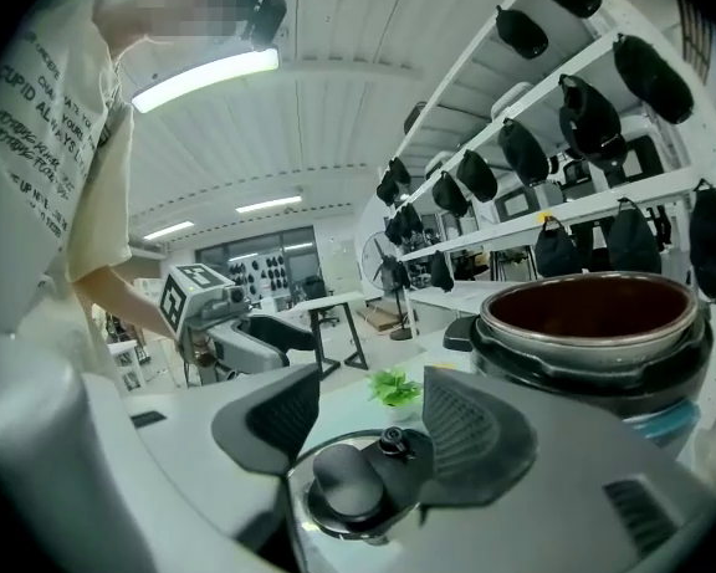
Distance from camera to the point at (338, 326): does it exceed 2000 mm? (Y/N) Y.
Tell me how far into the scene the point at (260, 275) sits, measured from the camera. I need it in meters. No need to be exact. It's roughly 4.50 m from the lens.
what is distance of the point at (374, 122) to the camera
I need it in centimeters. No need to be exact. Maybe 200 cm.
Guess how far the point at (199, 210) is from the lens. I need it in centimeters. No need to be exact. The depth is 303 cm.
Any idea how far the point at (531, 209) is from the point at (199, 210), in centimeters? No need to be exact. Approximately 483 cm.
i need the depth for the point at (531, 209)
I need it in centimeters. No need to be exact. I'd say 63 cm.
